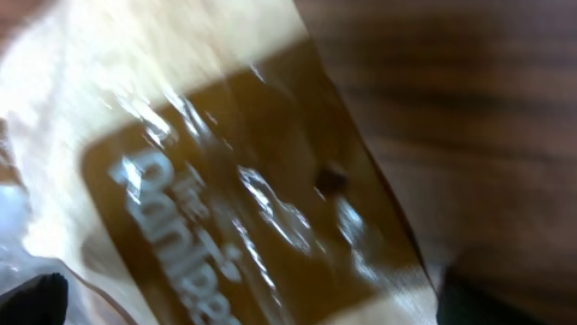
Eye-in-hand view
Who is nearer to the camera, the spot at pixel 417,53 or the spot at pixel 87,160?
a. the spot at pixel 417,53
b. the spot at pixel 87,160
a
The spot at pixel 492,297 — depth?
a. 3 inches
b. 7 inches
a
Would you say the spot at pixel 296,146 sits under 9 inches away from the camera?
a. No
b. Yes
b
Calculate the distance from the spot at pixel 492,297 to the spot at pixel 184,65.
a. 7 inches
b. 5 inches
c. 4 inches
d. 10 inches
c
How far off is the spot at pixel 33,76 from whoever took this picture?
a. 1 inch
b. 5 inches
c. 2 inches
d. 9 inches
b
